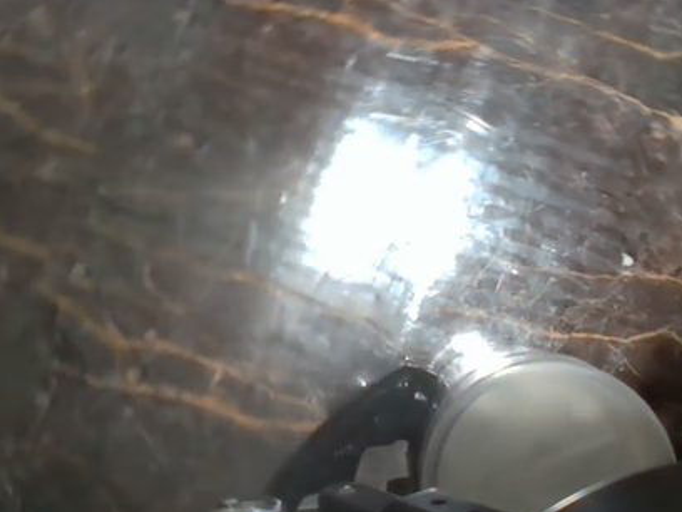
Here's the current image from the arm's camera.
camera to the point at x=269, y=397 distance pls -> Approx. 0.272 metres.
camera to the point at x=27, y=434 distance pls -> Approx. 0.276 metres.
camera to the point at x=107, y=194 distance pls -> Approx. 0.281 metres.
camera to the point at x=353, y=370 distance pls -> Approx. 0.270 metres.
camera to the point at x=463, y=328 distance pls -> Approx. 0.269 metres.
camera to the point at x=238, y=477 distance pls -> Approx. 0.270 metres.
